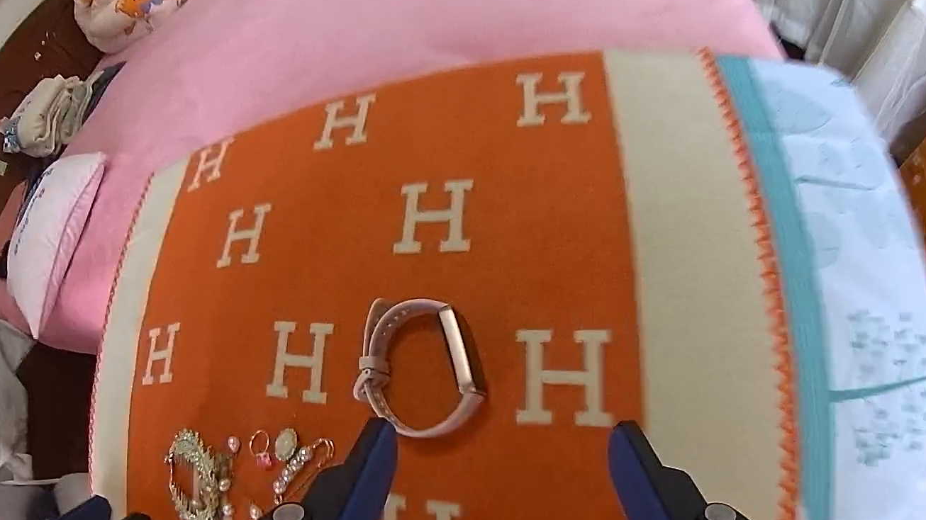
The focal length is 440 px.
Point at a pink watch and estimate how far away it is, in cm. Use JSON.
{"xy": [384, 320], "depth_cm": 20.7}
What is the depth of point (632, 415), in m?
0.179
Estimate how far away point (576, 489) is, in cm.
17.4
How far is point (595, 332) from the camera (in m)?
0.193
